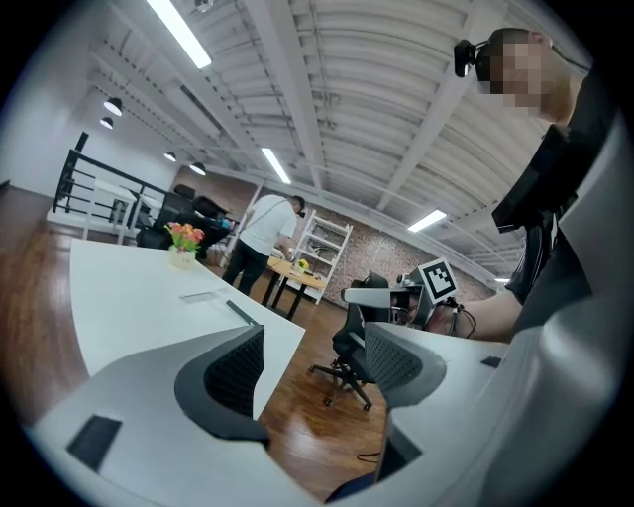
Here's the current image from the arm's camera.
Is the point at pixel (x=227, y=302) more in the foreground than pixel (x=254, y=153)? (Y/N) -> Y
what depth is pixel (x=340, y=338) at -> about 1.19 metres
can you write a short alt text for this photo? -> a fisheye view of an open office with white tables, a wooden floor and two people at work.
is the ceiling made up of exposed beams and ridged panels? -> yes, it is
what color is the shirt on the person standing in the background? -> their shirt is white.
